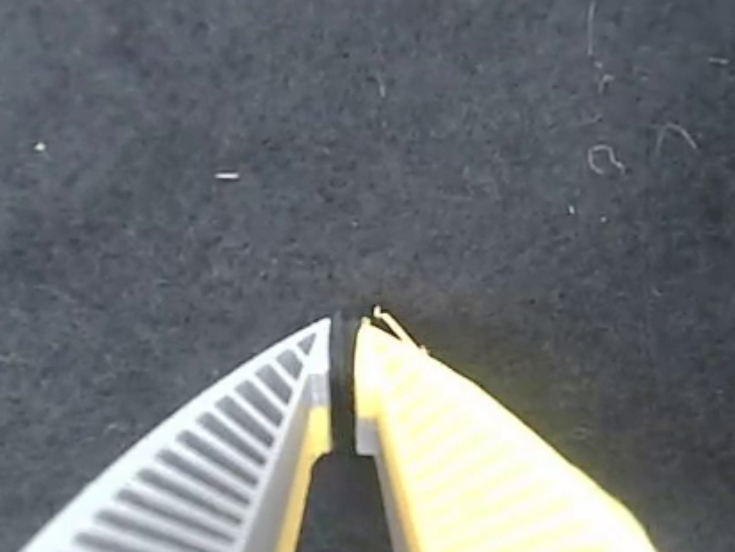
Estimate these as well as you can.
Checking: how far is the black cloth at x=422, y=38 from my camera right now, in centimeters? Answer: 11.7 centimeters
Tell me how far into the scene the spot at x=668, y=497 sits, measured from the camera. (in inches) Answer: 5.5 inches
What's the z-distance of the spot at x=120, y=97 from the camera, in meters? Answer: 0.120 meters
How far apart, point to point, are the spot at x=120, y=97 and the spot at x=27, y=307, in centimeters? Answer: 3.7 centimeters
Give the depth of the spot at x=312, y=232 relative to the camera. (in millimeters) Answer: 126 millimeters
